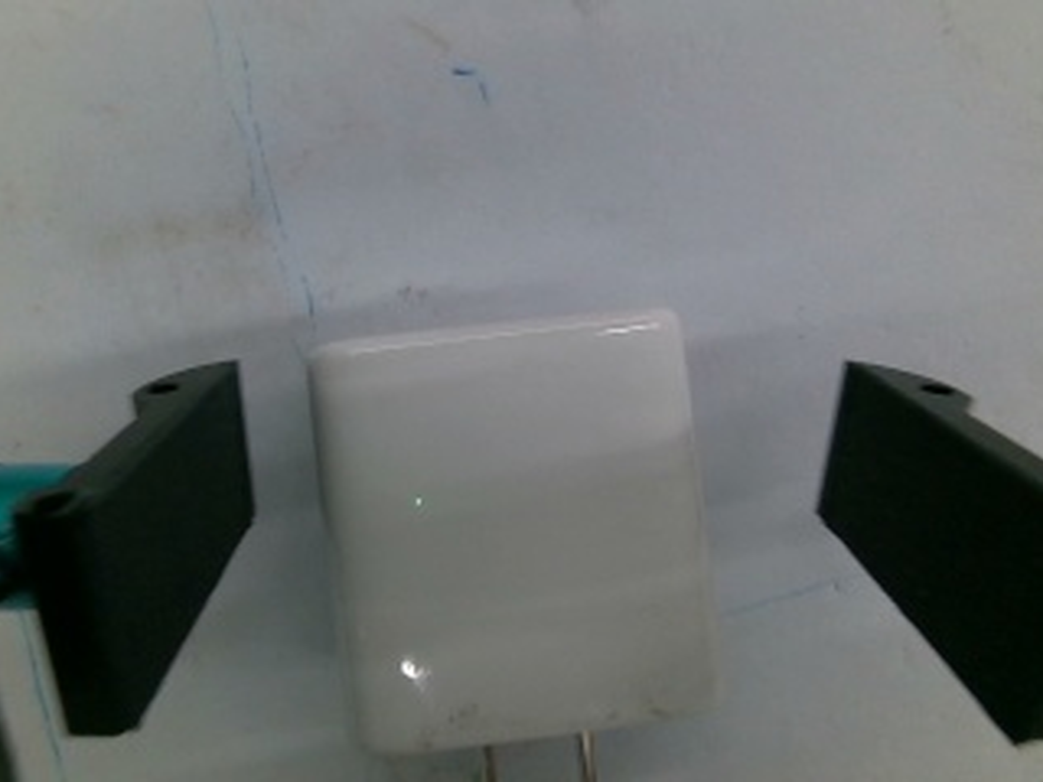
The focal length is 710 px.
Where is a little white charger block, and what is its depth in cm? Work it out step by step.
Location: (510, 457)
Endpoints: (494, 327), (539, 735)
Apparent size = sqrt((539 - 494)^2 + (735 - 327)^2) = 410 px
True size ≈ 4.7 cm
Distance = focal length * true size / apparent size = 710 * 4.7 / 410 = 8.1 cm
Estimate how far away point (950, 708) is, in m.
0.108
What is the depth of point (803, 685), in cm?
10.8
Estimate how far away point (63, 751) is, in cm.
10.3
